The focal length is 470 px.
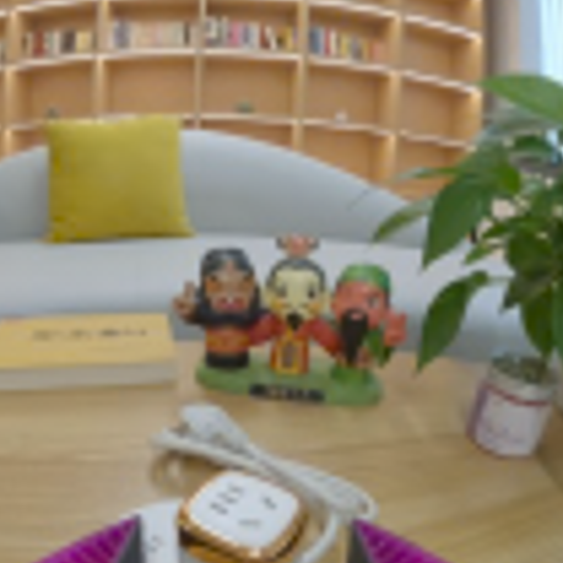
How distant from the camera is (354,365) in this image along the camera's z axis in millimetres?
427

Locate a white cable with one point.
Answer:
(289, 468)

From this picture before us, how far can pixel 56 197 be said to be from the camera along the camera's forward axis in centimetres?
118.1

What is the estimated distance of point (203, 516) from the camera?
0.158m

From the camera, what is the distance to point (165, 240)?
1.232 meters

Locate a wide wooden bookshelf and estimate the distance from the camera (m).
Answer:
[186,24], 2.479 m

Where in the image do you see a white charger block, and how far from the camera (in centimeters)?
(240,538), 14.9 centimeters

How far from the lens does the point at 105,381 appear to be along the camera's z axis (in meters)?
0.414

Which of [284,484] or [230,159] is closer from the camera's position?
[284,484]

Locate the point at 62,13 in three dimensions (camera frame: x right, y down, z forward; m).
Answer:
(-1.271, -1.690, 2.306)

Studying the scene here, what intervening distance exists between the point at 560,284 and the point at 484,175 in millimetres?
105

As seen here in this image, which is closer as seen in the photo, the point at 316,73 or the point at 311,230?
the point at 311,230

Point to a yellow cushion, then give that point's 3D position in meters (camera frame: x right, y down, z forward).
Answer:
(116, 175), at (-0.442, -0.298, 1.220)

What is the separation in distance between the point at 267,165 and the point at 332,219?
25.7cm

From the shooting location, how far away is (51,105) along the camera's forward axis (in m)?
2.484

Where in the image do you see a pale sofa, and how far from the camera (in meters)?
(24,273), 0.898 meters

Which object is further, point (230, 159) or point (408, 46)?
point (408, 46)

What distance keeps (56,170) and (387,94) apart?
216.1cm

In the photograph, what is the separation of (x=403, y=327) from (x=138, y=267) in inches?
27.96

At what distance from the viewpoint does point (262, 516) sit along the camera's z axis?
16.0cm

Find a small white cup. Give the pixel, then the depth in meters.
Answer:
(511, 408), 0.338 meters

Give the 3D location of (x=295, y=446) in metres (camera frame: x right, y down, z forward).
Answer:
(0.012, 0.127, 0.352)

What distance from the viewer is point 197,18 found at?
2.464m
